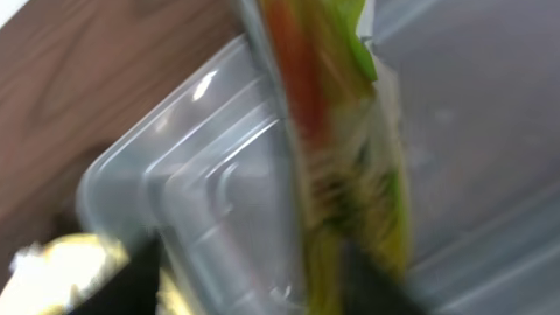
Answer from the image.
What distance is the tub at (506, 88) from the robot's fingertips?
Approximately 186 mm.
